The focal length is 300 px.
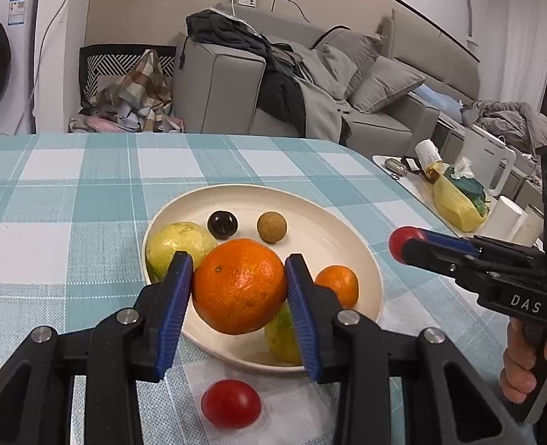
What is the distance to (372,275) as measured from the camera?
24.9 centimetres

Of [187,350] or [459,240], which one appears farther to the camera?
[459,240]

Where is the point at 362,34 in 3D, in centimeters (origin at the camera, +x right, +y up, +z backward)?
(47.6, 90.3, -119.9)

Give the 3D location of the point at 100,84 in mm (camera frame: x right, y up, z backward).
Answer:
(-886, 700, -1208)

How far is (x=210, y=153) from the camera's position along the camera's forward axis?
1.309 ft

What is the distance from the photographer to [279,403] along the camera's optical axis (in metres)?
0.16

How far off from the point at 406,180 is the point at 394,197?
0.39m

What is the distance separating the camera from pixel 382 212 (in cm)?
39.4

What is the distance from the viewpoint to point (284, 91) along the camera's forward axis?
3.200 ft

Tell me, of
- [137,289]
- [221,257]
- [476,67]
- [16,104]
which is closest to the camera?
[221,257]

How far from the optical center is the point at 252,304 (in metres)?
0.11

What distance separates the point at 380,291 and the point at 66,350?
8.74 inches

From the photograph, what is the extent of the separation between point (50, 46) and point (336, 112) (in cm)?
113.1

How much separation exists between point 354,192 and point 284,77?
731 mm

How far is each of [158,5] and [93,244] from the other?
1.49 m

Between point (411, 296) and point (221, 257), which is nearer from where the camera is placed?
point (221, 257)

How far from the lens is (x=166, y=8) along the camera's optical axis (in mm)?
1139

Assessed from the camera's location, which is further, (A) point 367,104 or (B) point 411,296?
(A) point 367,104

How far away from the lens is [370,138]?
129.1 cm

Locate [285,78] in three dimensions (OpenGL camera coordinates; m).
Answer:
(0.055, 0.516, -0.976)

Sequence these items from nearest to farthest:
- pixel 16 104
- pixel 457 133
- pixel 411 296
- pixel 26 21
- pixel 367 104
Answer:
pixel 411 296, pixel 26 21, pixel 16 104, pixel 457 133, pixel 367 104

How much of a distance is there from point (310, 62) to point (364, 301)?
4.002 feet

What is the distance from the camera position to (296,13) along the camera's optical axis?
56.51 inches
